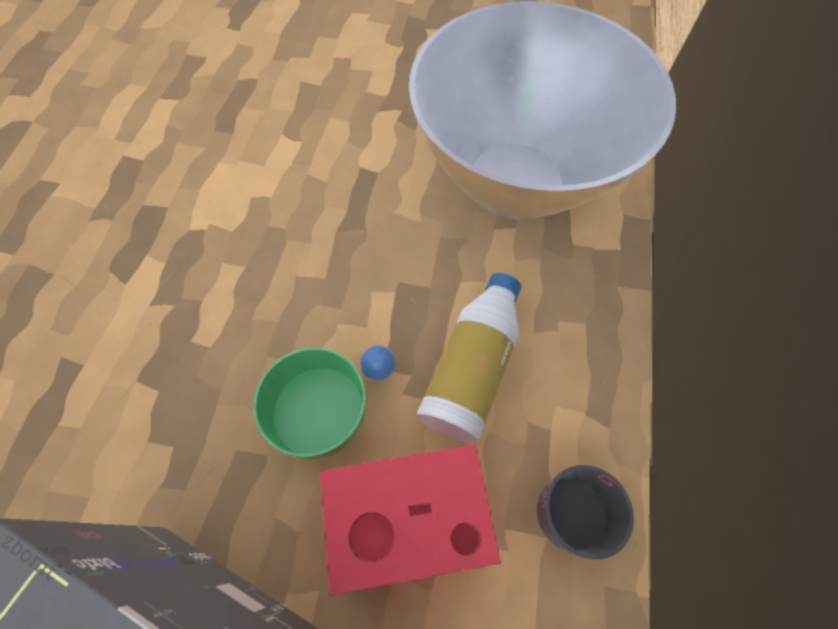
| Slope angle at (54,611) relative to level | 0° |
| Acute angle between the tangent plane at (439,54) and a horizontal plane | 74° |
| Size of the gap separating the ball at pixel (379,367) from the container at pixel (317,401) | 0.6 centimetres |
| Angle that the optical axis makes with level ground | 65° |
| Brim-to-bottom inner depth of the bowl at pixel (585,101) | 11.9 centimetres |
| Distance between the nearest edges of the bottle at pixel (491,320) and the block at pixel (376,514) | 1.1 centimetres |
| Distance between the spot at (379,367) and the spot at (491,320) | 10.2 centimetres |
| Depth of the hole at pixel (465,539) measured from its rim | 2.0 centimetres |
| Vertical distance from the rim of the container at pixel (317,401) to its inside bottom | 3.7 centimetres |
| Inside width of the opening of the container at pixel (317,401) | 8.4 centimetres |
